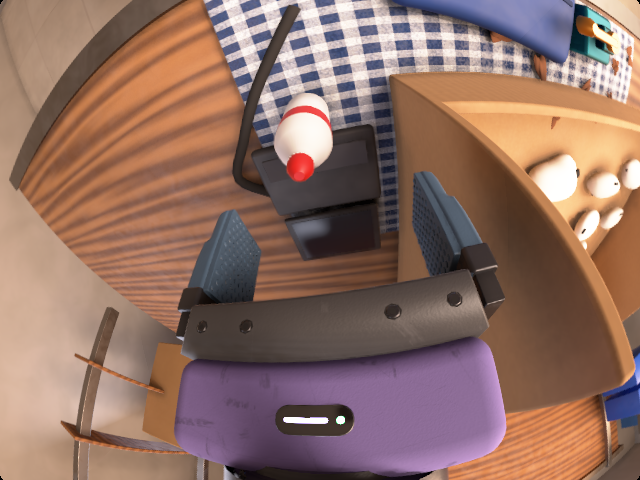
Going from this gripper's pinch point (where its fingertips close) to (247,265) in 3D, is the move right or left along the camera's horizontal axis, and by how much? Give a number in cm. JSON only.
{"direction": "left", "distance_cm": 4.5}

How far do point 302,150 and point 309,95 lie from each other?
125mm

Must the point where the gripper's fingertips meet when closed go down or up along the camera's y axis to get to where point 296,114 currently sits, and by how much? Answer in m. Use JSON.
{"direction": "up", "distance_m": 0.104}

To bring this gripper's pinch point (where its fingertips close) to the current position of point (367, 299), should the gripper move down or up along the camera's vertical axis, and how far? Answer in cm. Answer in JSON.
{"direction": "down", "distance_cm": 3.0}

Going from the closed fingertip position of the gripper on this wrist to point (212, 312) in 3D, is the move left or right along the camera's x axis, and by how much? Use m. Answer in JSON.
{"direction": "left", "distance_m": 0.041}

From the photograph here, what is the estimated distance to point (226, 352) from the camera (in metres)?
0.063

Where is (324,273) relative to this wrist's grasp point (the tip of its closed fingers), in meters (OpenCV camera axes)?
(0.007, 0.093, 0.438)

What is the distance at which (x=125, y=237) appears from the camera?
0.468 meters

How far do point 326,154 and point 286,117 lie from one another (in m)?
0.054

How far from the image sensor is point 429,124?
170 millimetres

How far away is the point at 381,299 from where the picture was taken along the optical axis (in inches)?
2.49

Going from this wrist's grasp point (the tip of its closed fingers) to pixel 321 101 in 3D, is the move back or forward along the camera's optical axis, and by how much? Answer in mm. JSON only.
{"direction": "forward", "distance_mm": 125}

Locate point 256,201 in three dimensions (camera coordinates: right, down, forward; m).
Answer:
(-0.111, -0.067, 0.405)

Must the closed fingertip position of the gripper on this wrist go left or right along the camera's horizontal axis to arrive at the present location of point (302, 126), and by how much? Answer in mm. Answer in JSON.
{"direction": "left", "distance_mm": 19}

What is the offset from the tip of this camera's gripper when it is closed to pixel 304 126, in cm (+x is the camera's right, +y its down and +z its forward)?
(-1.8, -8.5, 6.0)

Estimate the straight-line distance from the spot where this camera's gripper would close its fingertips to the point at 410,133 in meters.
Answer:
0.172

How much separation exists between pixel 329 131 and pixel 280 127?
0.149ft

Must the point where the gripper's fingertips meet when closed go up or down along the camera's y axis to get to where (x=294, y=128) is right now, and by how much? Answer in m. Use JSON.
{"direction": "up", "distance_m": 0.083}

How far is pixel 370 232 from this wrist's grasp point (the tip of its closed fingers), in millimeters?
304

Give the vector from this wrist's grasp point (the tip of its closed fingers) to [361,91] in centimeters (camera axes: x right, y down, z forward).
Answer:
(4.9, -17.5, 13.0)
